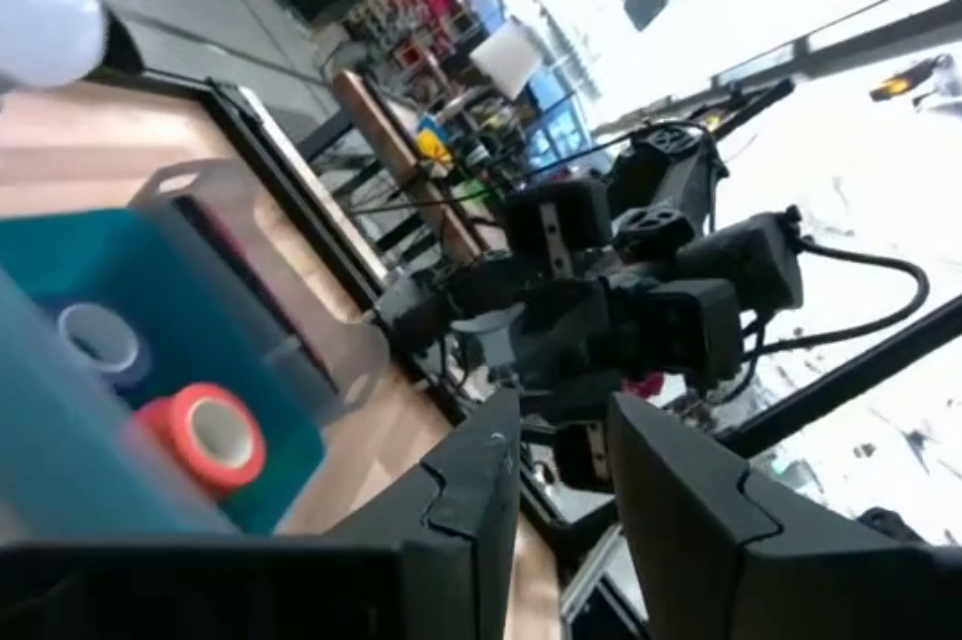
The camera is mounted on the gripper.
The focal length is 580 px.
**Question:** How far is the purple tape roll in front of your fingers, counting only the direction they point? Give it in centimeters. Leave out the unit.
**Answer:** 20.8

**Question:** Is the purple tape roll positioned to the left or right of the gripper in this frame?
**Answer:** left

